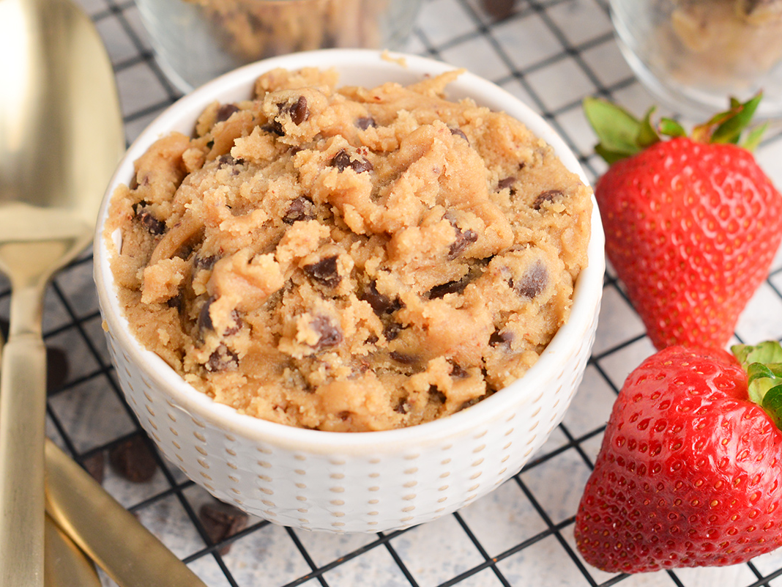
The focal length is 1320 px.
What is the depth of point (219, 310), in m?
0.23
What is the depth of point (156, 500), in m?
0.27
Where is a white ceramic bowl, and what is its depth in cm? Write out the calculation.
Position in the image: (343, 457)
Opposite edges: (101, 211), (512, 475)
Apparent size = √((512 - 101)² + (475 - 211)²) = 488 px
Actual size ≈ 8.7 cm
Distance = focal length · actual size / apparent size = 1320 · 8.7 / 488 = 23.5 cm
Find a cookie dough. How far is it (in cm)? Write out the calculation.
Position in the image: (347, 251)
Opposite edges: (111, 255), (586, 244)
Apparent size = √((586 - 111)² + (255 - 244)²) = 475 px
Actual size ≈ 8.4 cm
Distance = focal length · actual size / apparent size = 1320 · 8.4 / 475 = 23.3 cm
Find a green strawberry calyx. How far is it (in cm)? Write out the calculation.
Position in the image: (646, 133)
Opposite edges: (594, 129), (766, 126)
Apparent size = √((766 - 594)² + (129 - 126)²) = 172 px
Actual size ≈ 3.8 cm
Distance = focal length · actual size / apparent size = 1320 · 3.8 / 172 = 29.2 cm
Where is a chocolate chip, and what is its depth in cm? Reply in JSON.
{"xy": [221, 522], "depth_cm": 27.0}
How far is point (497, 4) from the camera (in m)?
0.34
